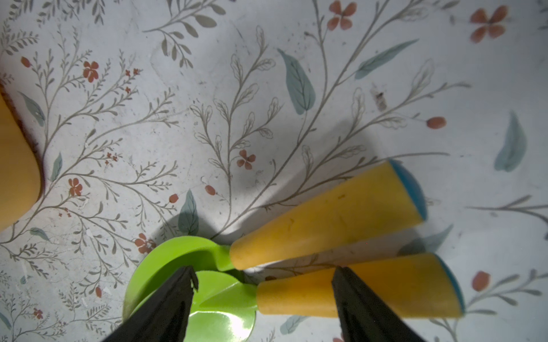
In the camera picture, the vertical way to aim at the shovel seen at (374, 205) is up.
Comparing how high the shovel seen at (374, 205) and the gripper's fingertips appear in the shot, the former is higher.
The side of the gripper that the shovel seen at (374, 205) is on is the right.
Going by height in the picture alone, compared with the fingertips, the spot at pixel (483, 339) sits lower.
